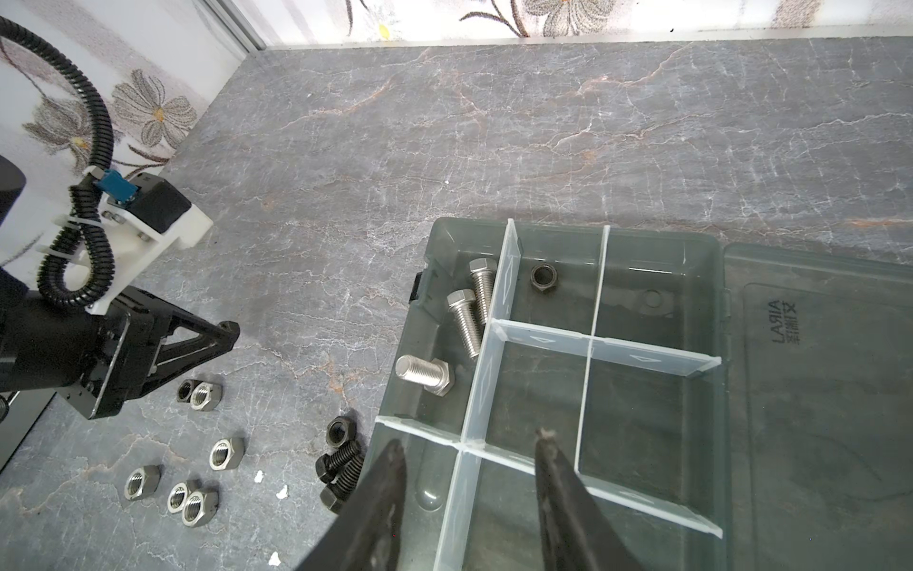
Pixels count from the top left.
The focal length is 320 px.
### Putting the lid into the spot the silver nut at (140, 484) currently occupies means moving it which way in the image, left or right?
Left.

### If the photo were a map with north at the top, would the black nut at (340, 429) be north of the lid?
No.

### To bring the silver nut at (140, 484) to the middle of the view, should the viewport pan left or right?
Left.

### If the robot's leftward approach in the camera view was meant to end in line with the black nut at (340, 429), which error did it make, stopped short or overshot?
Stopped short.

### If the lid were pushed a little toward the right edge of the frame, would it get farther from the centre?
Yes.

